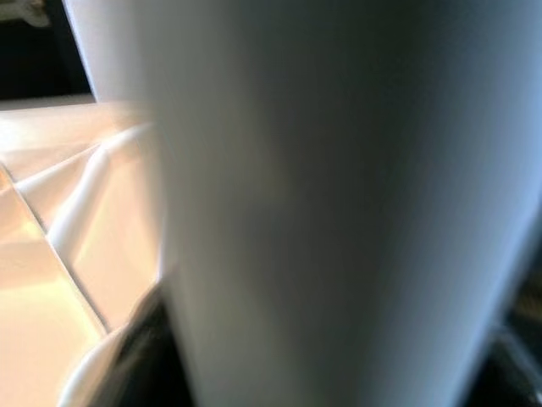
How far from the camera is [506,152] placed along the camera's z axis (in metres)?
0.063

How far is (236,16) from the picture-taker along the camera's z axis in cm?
6.2

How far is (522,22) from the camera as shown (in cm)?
5.7

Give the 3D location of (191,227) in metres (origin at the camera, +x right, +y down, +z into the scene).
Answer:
(-0.016, 0.006, 0.070)

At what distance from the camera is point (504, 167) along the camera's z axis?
0.210 feet

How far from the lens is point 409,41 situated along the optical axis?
0.050 m

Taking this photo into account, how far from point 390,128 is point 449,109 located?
0.011m

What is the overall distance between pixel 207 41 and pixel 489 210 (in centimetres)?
6.5

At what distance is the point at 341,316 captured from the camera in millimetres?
60

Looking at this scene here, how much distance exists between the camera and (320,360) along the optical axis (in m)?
0.063

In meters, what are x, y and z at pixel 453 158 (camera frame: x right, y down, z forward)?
(0.030, -0.007, 0.056)

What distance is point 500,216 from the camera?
0.067m

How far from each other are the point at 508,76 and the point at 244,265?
0.056 meters

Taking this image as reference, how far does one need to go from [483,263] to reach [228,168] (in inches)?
2.04

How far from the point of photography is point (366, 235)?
57mm

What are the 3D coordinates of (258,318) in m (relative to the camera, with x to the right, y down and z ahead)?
(-0.002, 0.022, 0.062)

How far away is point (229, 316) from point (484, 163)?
5.4 cm
